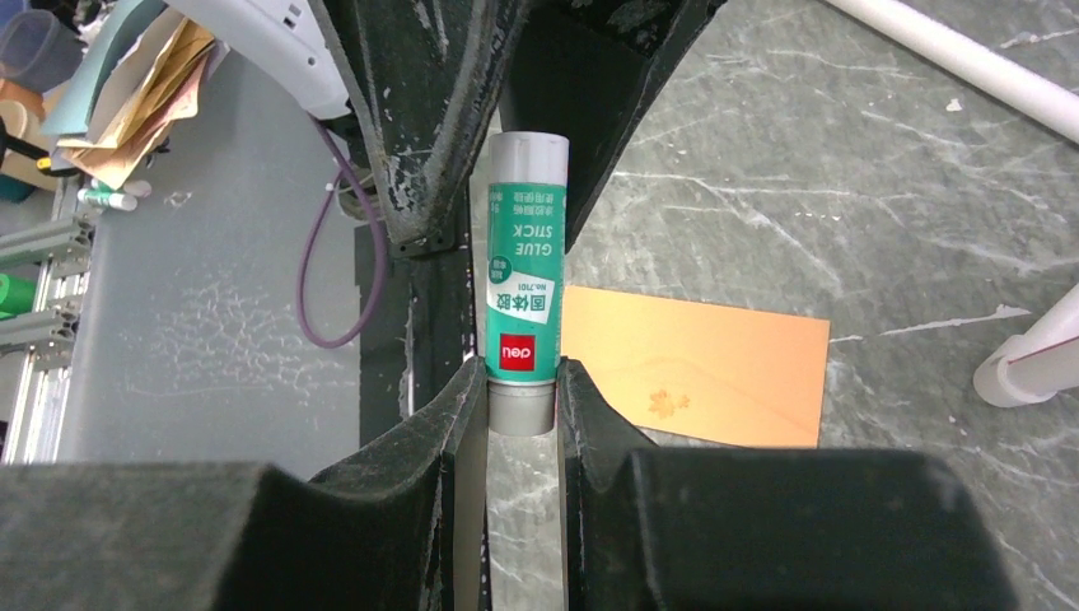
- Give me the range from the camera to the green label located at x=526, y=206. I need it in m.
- 0.131m
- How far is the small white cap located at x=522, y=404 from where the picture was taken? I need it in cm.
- 13.6cm
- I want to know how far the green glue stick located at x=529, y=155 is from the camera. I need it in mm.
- 129mm
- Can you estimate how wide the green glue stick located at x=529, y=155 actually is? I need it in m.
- 0.018m
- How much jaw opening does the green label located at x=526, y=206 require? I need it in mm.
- 18mm
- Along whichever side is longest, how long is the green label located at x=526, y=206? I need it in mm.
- 47mm
